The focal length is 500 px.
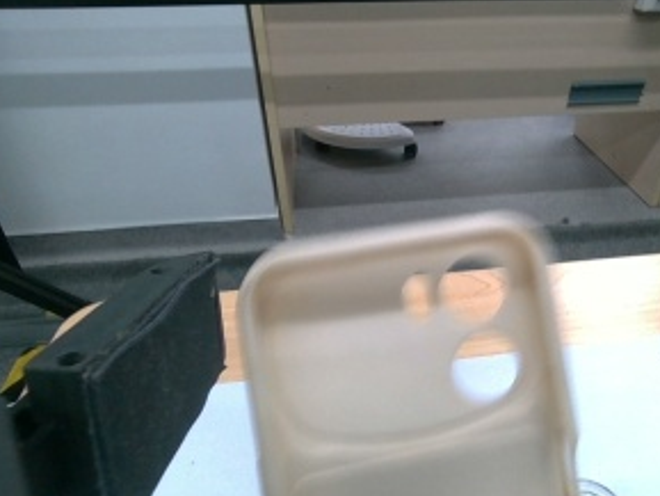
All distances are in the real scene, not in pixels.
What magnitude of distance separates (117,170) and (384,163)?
35.72 inches

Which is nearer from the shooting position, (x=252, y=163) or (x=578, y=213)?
(x=252, y=163)

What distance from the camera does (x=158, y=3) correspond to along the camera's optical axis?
825 millimetres

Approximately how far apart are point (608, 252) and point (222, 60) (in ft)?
3.740

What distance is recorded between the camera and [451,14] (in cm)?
113.9

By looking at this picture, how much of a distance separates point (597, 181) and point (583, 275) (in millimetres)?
1496

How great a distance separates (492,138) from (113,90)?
1373 millimetres

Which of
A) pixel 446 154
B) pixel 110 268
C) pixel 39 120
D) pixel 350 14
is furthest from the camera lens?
pixel 446 154

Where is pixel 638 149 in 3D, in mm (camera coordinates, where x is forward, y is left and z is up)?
(1531, -1028, 328)

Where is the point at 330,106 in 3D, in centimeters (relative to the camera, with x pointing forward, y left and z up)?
(128.4, -0.4, 36.6)

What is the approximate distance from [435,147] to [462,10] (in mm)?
804

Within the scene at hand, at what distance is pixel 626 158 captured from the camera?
1602 millimetres

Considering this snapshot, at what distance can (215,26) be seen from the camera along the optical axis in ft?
3.705

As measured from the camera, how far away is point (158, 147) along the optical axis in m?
1.294

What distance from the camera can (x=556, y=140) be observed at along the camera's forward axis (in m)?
1.892

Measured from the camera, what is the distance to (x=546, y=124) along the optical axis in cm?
201.5

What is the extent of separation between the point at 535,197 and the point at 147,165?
116.9 centimetres

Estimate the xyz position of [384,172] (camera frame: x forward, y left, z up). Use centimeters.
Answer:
(177.6, -20.2, 27.2)

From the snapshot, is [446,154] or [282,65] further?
[446,154]

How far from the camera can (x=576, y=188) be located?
62.76 inches

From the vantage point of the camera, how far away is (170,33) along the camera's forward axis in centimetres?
113.5

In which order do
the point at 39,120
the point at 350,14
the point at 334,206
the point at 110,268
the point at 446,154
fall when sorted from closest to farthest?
the point at 350,14
the point at 39,120
the point at 110,268
the point at 334,206
the point at 446,154

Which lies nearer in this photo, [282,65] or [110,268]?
[282,65]
